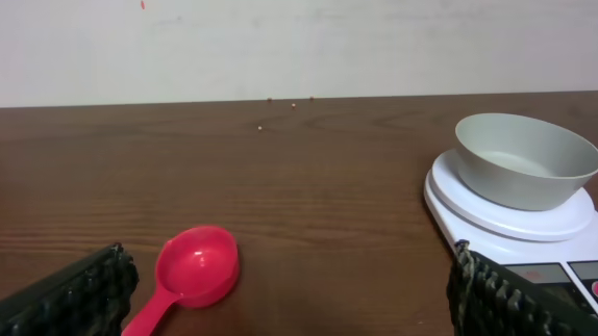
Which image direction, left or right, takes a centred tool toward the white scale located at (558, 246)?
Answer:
right
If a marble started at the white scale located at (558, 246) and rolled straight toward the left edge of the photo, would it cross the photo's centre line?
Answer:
yes
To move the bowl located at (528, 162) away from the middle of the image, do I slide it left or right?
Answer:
right
